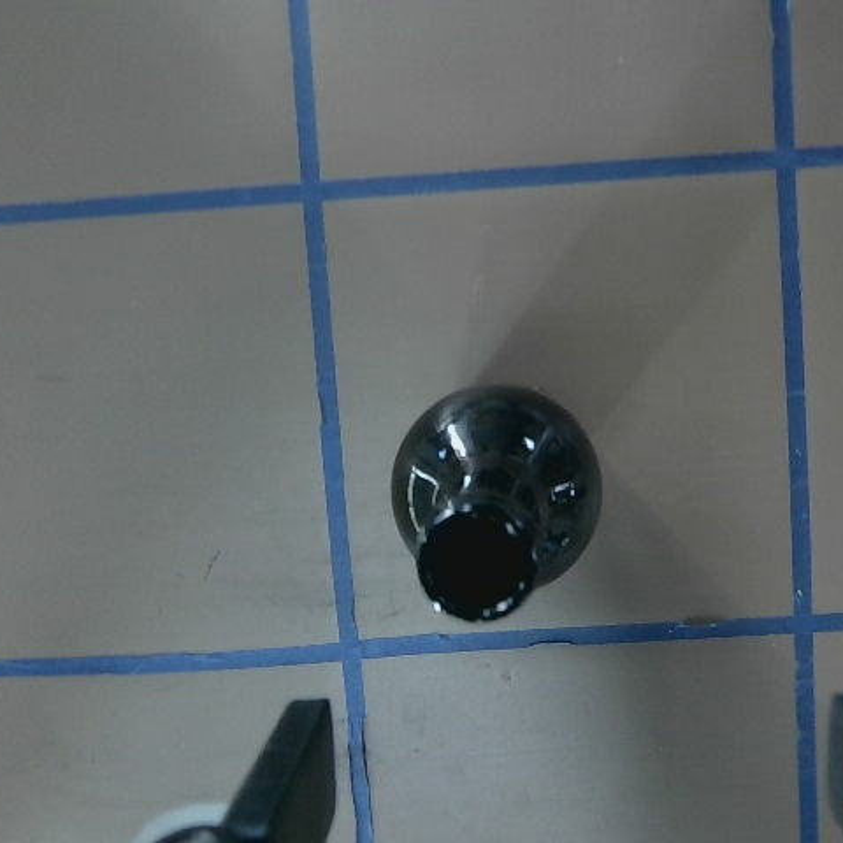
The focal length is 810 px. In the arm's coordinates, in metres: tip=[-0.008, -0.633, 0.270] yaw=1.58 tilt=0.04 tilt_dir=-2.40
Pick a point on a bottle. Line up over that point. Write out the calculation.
Bottle: at (510, 527)
Where the gripper would land: (559, 572)
Gap right in the image ≈ -0.014 m
Gap up in the image ≈ 0.032 m
Image right, in the arm's axes = (cos(yaw), sin(yaw)) = (cos(1.58), sin(1.58)) = (-0.009, 1.000)
Image up, in the arm's axes = (-sin(yaw), cos(yaw)) = (-1.000, -0.009)
Move = gap right * image right + gap up * image up = -0.014 * (-0.009, 1.000) + 0.032 * (-1.000, -0.009) = (-0.032, -0.014) m
Target = tip + move = (-0.008, -0.633) + (-0.032, -0.014) = (-0.040, -0.647) m
Distance to move = sqrt((-0.032)^2 + (-0.014)^2) = 0.035 m
Already lined up (within 0.02 m)? 0.035 >= 0.02, so no
